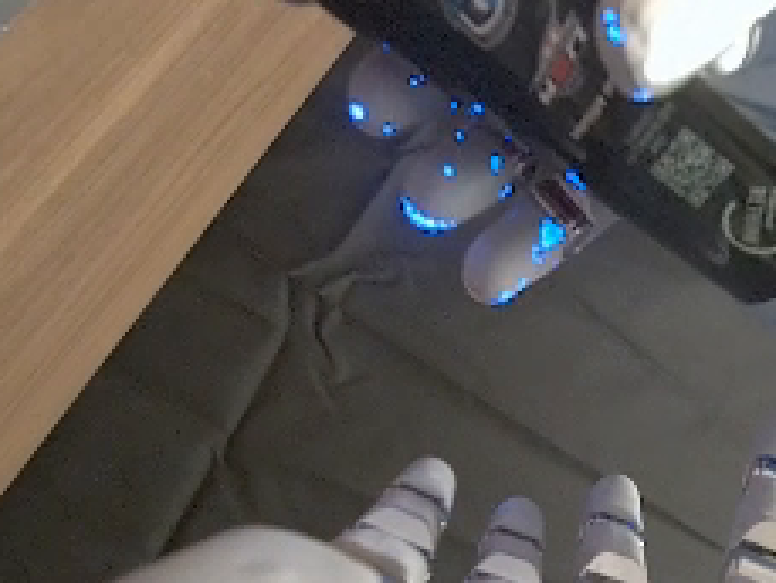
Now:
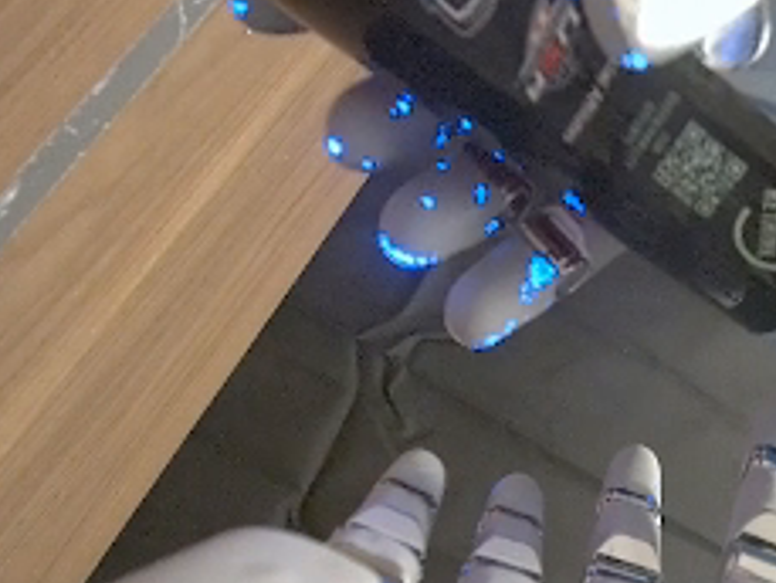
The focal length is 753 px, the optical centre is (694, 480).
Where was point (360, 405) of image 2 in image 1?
[291, 345]
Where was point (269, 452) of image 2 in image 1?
[192, 388]
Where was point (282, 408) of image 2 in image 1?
[206, 341]
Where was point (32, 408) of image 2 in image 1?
out of view
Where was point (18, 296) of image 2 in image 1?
out of view
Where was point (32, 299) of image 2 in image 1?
out of view
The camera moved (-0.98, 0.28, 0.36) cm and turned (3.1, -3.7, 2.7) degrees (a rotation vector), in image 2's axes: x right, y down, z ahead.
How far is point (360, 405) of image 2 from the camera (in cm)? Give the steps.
In image 1: (291, 345)
Lens distortion: small, but non-square pixels can throw off triangulation
Depth by eye ~ 53.2 cm
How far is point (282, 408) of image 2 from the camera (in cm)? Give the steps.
In image 1: (206, 341)
Lens distortion: small, but non-square pixels can throw off triangulation
Depth by eye ~ 51.3 cm
